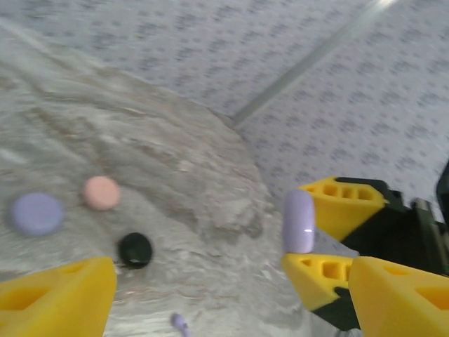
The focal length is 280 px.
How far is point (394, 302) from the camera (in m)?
0.07
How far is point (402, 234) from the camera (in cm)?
16.7
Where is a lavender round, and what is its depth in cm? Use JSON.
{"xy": [36, 212], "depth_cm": 30.3}
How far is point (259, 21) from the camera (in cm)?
67.0
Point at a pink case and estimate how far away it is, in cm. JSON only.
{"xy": [101, 192], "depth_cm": 36.9}
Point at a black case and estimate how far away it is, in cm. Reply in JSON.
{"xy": [135, 249], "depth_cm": 36.2}
